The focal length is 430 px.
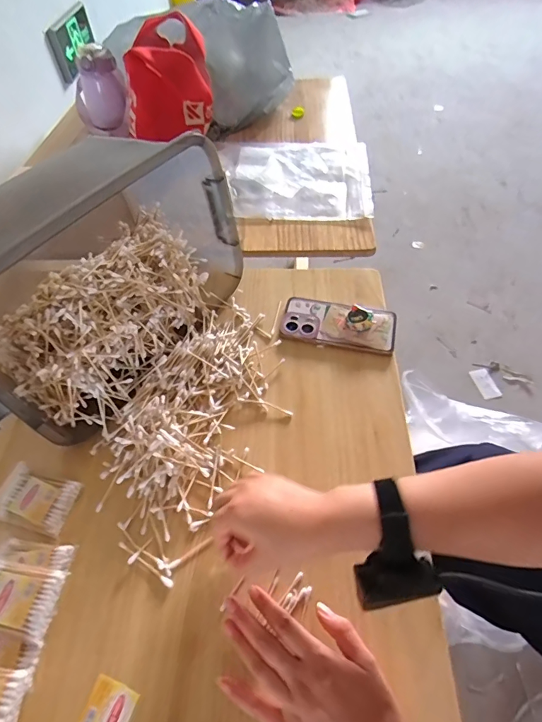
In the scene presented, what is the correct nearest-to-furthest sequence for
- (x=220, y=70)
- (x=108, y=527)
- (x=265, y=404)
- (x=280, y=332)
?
(x=108, y=527), (x=265, y=404), (x=280, y=332), (x=220, y=70)

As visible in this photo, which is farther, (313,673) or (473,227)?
(473,227)

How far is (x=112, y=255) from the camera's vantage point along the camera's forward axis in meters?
0.570

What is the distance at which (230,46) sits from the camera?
0.989 meters

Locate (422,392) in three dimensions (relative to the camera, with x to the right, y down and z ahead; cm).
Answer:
(31.3, 6.2, 88.9)

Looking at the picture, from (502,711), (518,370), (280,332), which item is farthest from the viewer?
(518,370)

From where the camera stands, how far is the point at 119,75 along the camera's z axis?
3.223ft

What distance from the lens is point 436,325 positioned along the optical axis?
1320mm

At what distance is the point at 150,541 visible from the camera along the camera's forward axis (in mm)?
471

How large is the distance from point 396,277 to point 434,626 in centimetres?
119.9

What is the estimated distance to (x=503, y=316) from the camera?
1.337m

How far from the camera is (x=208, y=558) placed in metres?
0.460

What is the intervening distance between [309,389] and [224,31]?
0.939 metres

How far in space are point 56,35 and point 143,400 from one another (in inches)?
55.03

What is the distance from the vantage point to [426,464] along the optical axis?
0.536 meters

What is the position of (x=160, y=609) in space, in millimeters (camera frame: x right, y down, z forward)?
(-108, 242, 441)

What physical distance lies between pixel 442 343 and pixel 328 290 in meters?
0.734

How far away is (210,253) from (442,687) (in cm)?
60.4

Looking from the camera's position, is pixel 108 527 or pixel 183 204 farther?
pixel 183 204

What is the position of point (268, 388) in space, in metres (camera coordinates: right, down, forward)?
(-0.003, 0.034, 0.569)

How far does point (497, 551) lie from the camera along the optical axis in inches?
13.90

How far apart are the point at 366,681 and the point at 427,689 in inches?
2.65
